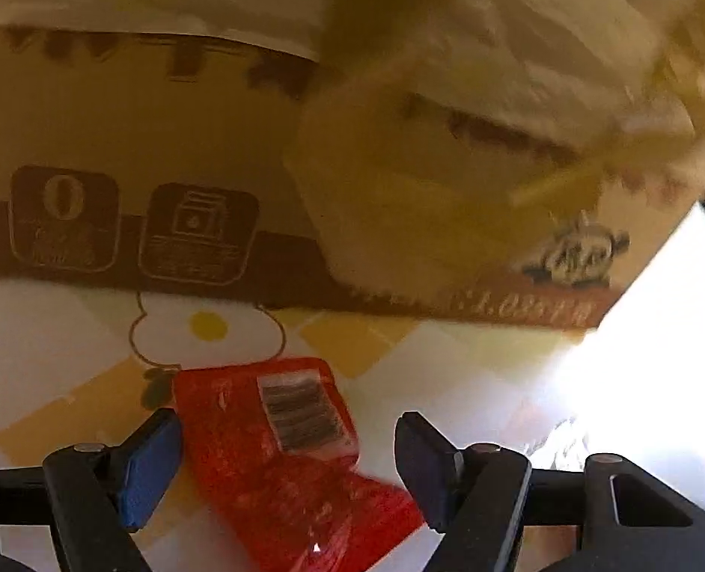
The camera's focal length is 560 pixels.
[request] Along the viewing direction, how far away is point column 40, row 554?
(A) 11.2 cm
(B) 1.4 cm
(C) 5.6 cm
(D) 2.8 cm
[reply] A
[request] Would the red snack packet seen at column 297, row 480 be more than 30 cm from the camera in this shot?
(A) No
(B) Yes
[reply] A
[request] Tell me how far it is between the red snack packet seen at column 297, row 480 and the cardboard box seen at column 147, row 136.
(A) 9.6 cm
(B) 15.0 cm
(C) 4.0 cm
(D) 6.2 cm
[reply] A
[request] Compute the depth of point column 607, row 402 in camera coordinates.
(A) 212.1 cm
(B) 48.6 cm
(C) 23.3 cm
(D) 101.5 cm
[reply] C
